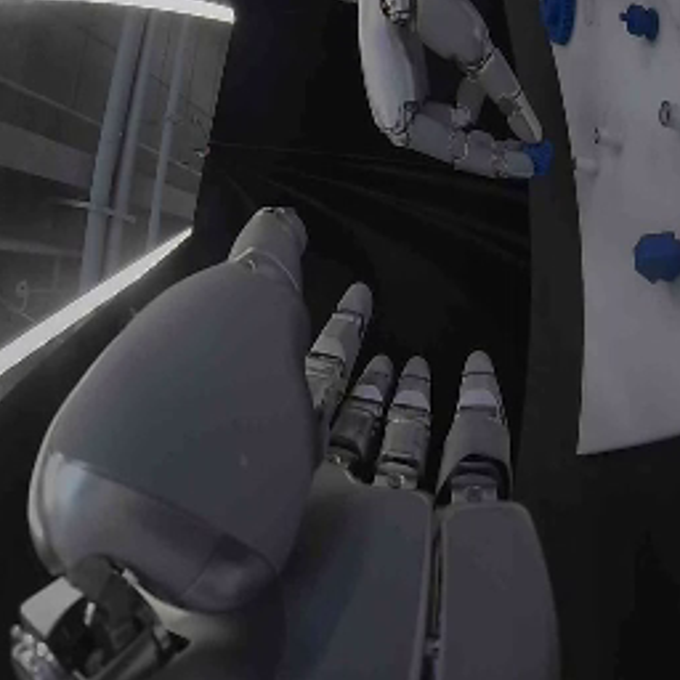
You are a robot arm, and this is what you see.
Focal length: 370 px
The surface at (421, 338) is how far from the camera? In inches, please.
Around 35.0 in
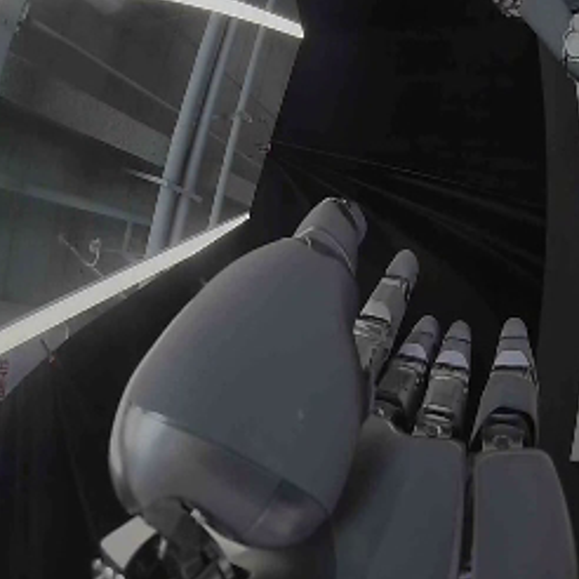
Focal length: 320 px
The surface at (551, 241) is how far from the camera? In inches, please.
Around 11.8 in
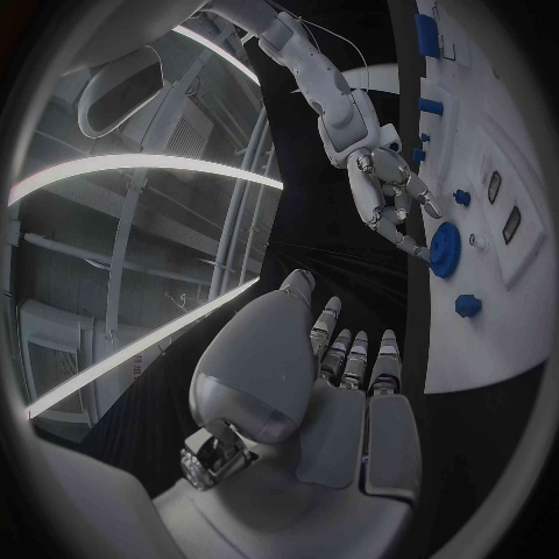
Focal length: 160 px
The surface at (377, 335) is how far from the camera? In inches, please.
Around 28.3 in
